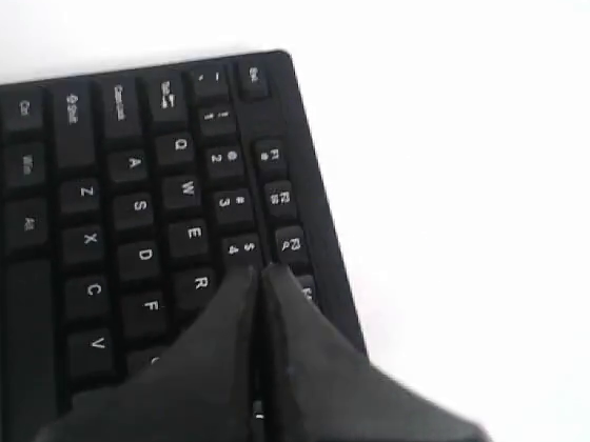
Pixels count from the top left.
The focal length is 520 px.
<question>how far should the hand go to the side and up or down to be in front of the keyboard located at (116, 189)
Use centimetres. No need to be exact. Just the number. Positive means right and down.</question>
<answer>(-5, 0)</answer>
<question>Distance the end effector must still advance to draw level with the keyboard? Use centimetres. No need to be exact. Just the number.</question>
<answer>9</answer>
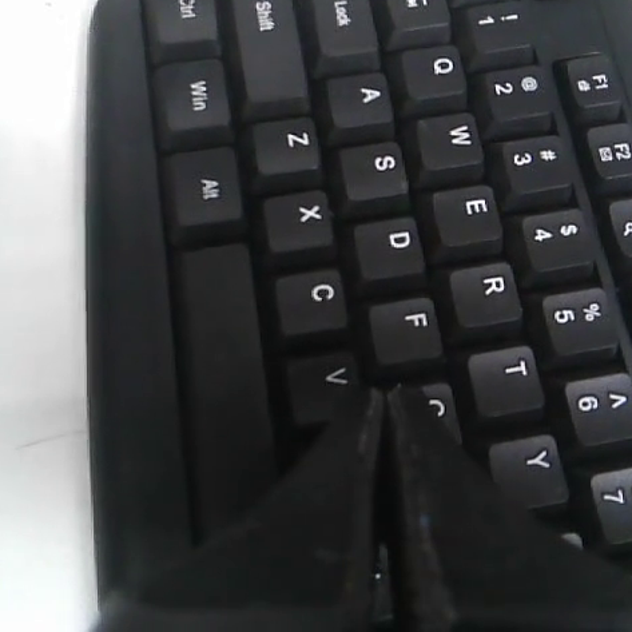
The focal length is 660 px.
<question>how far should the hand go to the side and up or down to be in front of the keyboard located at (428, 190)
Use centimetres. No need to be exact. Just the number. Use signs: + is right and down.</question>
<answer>(1, -4)</answer>
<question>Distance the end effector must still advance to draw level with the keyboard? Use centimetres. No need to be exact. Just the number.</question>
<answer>5</answer>
